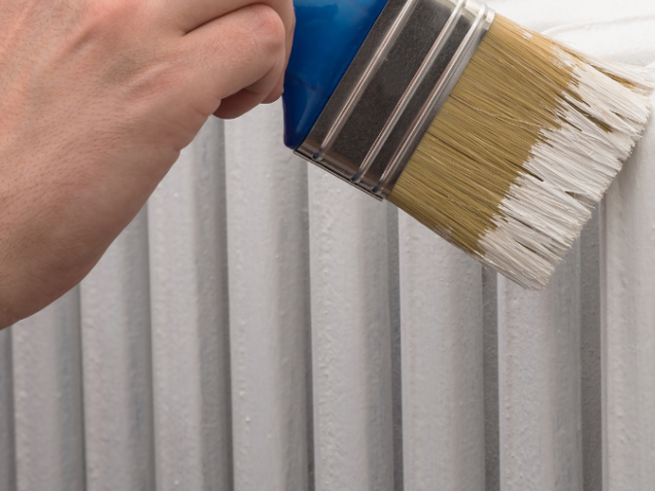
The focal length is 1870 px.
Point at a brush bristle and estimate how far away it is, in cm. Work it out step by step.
Pixel: (524, 150)
Edge pixels: (455, 243), (594, 60)
Apparent size = √((594 − 455)² + (243 − 60)²) = 230 px
Real size ≈ 6.7 cm
Depth = focal length × real size ÷ apparent size = 1870 × 6.7 ÷ 230 = 54.5 cm
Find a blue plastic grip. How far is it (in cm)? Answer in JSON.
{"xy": [312, 0], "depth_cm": 54.8}
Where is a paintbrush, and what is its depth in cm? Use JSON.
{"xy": [427, 97], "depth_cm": 54.6}
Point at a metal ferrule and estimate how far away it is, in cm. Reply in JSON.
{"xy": [396, 81], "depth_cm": 54.4}
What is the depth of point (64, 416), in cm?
79.0
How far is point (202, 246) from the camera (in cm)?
72.0
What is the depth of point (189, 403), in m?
0.728
